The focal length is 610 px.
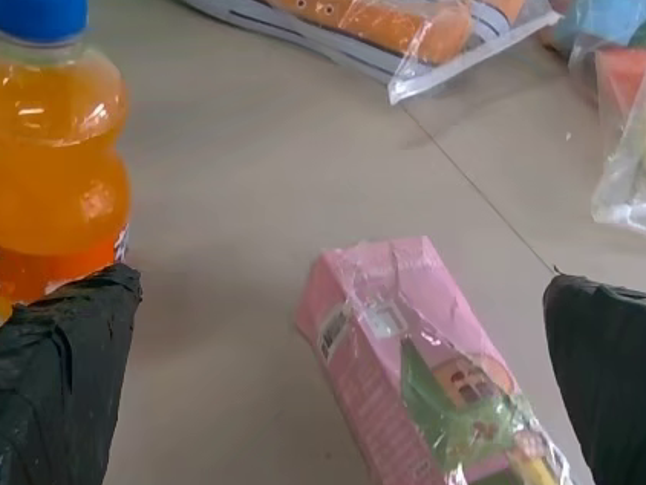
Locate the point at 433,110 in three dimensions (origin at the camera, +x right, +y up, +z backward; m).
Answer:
(0.084, 0.101, -0.469)

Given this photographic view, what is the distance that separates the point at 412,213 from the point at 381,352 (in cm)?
14.9

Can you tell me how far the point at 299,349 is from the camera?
0.933ft

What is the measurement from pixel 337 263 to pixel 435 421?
7.9 cm

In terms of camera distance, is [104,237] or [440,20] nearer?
[104,237]

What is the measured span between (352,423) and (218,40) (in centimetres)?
31.7

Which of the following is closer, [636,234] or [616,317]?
[616,317]

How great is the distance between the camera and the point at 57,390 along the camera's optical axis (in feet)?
0.213

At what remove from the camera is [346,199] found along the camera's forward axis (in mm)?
366

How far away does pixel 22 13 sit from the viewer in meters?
0.168

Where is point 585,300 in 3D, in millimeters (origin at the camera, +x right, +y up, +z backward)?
(39, -9, -92)

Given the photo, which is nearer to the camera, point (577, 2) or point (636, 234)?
point (636, 234)

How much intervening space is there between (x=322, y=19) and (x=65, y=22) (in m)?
0.313

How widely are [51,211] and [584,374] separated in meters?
0.174

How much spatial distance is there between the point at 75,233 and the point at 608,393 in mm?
181

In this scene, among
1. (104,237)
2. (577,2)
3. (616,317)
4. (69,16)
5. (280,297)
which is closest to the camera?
(616,317)

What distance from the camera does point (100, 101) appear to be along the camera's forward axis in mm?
194

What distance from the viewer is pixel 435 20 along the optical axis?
1.514ft

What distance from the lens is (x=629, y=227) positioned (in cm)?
40.7

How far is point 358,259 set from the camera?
27.1 centimetres

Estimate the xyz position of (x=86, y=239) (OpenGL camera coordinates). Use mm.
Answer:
(-87, 1, -215)

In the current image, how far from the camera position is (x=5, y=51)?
178mm

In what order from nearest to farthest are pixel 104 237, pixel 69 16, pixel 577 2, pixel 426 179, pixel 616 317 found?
pixel 616 317 → pixel 69 16 → pixel 104 237 → pixel 426 179 → pixel 577 2
